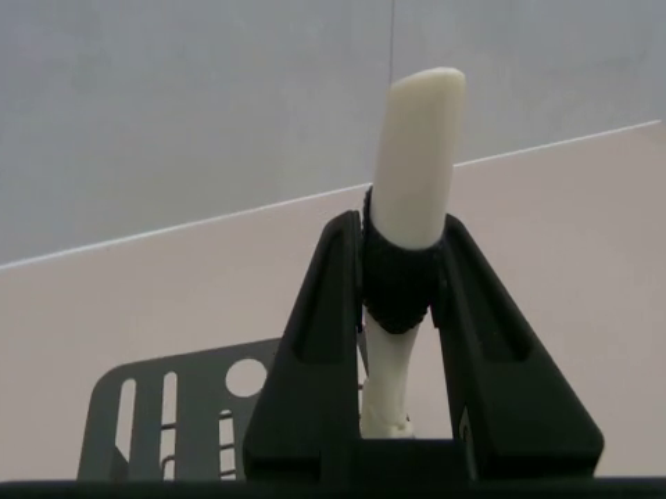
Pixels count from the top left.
the camera and the utensil at 421,139 less than 4 cm apart?
A: Yes B: No
B: No
Which of the two, the point at 196,225 or the point at 430,207, is further from the camera?
A: the point at 430,207 B: the point at 196,225
B: the point at 196,225
What's the range from the camera to the point at 390,54?
A: 24.2 cm B: 98.5 cm C: 48.8 cm
C: 48.8 cm
Depth of the point at 290,100 from the viewer?
A: 84.6 cm B: 48.4 cm C: 148.0 cm D: 27.7 cm
B: 48.4 cm
